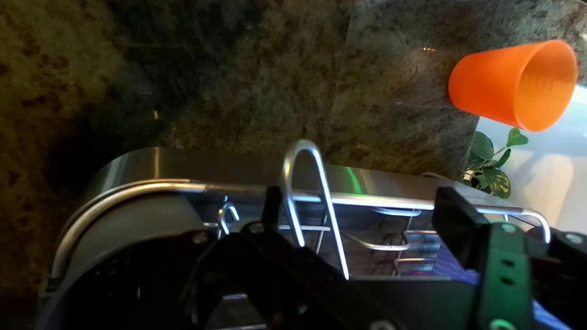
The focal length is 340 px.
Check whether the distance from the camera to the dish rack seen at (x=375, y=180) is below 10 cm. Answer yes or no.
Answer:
No.
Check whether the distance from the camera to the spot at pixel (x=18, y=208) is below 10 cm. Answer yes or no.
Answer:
No.
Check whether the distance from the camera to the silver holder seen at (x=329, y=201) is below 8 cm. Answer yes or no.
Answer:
No.
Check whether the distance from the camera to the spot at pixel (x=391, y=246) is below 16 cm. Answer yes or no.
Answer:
No.
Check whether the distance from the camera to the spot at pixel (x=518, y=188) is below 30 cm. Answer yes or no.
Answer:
No.
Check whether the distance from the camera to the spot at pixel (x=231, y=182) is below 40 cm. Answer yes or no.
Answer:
Yes.
